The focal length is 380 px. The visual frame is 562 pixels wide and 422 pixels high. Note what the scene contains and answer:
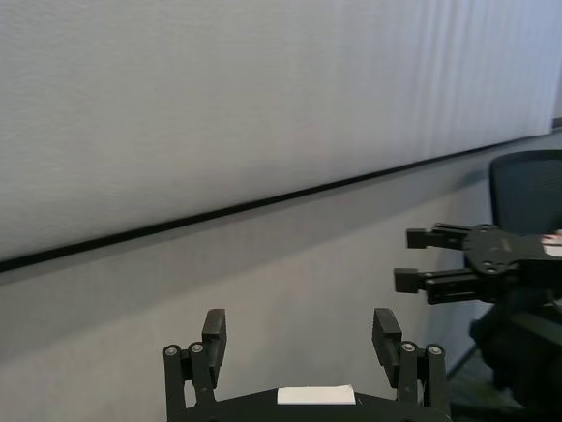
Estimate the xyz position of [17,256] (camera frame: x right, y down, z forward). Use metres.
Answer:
(-0.270, 0.047, 0.383)

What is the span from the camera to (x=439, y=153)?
35.14 inches

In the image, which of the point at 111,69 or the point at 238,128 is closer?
the point at 111,69

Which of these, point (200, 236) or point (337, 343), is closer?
point (200, 236)

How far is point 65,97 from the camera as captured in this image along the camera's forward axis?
37.3 cm

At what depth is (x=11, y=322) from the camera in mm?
408

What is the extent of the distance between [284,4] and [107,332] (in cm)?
49.1

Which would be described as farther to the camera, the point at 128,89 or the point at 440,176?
the point at 440,176

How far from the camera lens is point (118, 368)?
509 millimetres

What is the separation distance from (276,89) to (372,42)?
218 millimetres

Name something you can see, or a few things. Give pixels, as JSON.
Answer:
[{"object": "dark office chair", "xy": [537, 181]}]

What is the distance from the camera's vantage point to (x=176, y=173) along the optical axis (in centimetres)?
47.7

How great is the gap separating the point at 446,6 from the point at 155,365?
32.54 inches

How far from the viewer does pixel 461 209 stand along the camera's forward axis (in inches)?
44.39

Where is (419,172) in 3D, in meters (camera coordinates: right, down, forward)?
(0.329, -0.091, 0.906)

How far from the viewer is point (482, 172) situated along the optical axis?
3.823 ft

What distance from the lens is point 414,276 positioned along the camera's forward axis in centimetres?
40.1

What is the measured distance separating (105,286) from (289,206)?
12.26 inches
